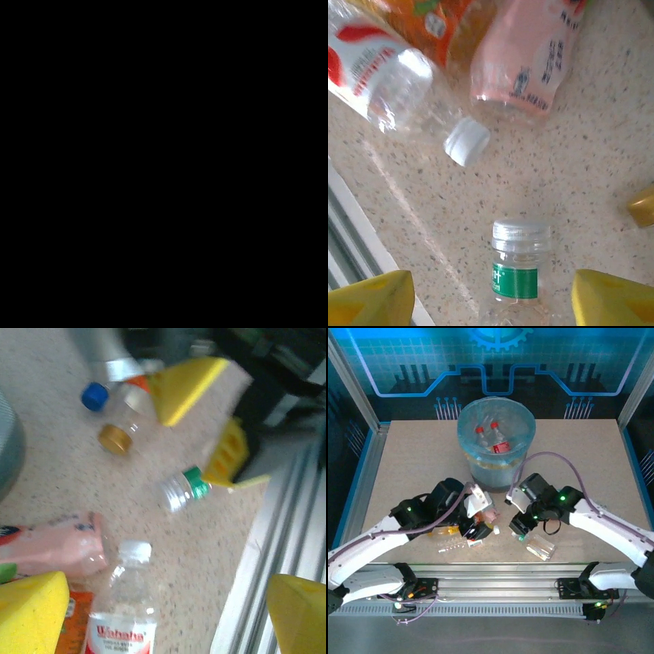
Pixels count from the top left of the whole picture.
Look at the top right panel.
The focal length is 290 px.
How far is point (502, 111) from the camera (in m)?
0.197
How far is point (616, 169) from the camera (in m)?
0.223
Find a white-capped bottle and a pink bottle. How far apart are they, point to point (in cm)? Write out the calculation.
White-capped bottle: pixel (385, 71), depth ~ 18.5 cm
Pink bottle: pixel (528, 57), depth ~ 17.2 cm
Offset in the image plane ~ 9.0 cm
Depth offset = 18.5 - 17.2 = 1.3 cm
Distance = sqrt(offset in the image plane**2 + depth offset**2) = sqrt(9.0**2 + 1.3**2) = 9.1 cm
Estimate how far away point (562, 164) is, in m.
0.228
